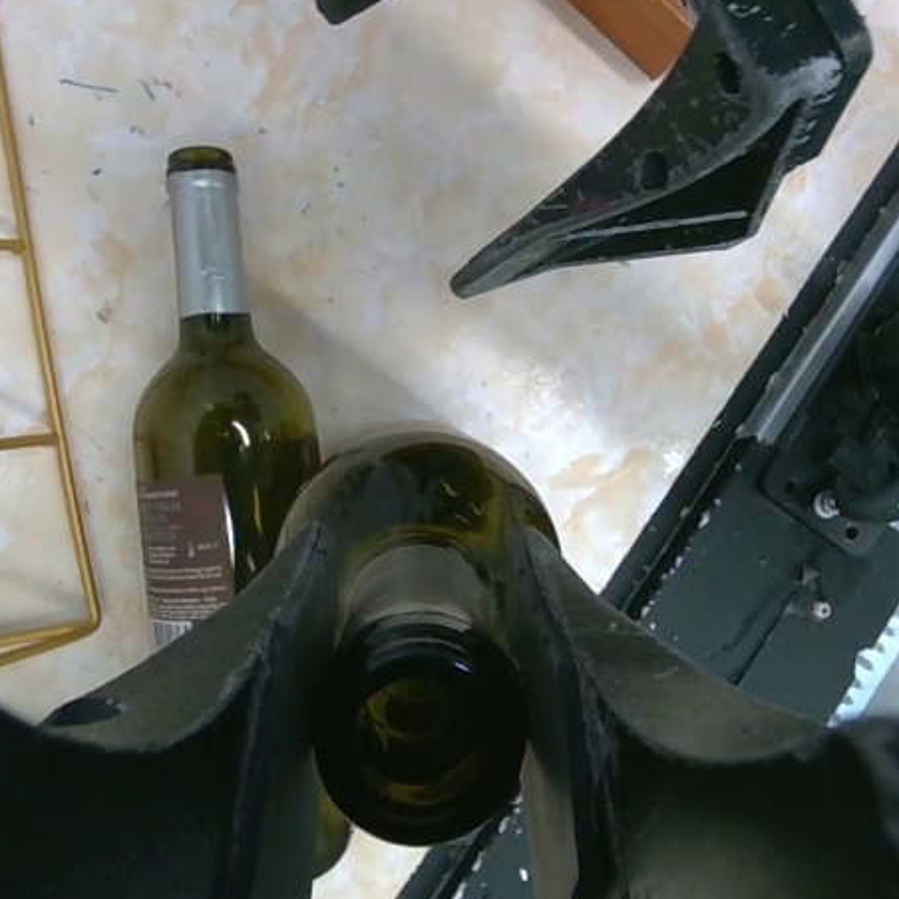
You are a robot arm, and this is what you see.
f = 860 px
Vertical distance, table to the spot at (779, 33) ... 28.0 cm.
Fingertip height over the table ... 25.3 cm.
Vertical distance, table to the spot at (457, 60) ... 0.0 cm.
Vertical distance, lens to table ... 40.0 cm.
